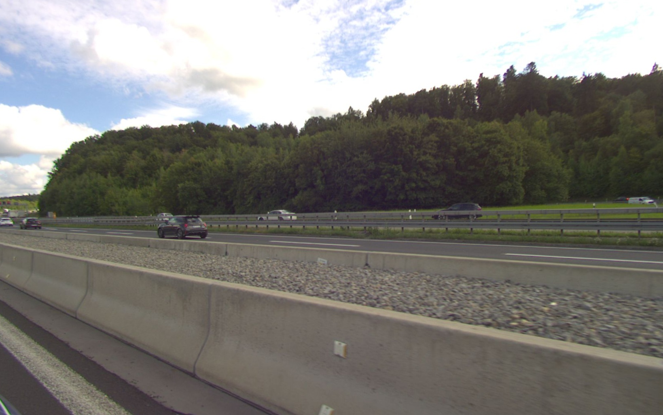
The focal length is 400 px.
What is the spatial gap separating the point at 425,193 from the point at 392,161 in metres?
7.19

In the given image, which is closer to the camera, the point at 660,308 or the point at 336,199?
the point at 660,308

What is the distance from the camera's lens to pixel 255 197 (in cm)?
7540

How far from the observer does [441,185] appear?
63.4m

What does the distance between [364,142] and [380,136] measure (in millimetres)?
7185

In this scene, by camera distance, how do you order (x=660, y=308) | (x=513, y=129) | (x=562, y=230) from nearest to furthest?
(x=660, y=308) < (x=562, y=230) < (x=513, y=129)

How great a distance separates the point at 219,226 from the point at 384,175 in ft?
143

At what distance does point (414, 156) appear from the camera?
6239 cm

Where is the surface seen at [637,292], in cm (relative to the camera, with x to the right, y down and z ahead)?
(277, 75, 368)

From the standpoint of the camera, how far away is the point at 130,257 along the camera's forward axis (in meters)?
8.21

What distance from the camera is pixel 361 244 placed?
19189mm

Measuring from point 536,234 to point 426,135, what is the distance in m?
51.3

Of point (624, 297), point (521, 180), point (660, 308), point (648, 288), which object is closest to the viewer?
point (660, 308)

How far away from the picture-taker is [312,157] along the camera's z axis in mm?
67969

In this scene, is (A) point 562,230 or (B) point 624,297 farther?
(A) point 562,230

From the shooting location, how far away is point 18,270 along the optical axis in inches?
370

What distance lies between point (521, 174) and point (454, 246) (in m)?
51.3

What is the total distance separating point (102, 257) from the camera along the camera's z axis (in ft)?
28.2

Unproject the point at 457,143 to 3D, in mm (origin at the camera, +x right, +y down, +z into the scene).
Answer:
(19995, -9875, 64269)

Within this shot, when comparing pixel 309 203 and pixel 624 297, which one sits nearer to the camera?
pixel 624 297

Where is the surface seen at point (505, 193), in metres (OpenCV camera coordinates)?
(26.16, -2.07, 60.97)

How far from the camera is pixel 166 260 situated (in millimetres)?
7654

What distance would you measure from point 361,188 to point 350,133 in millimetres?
11580
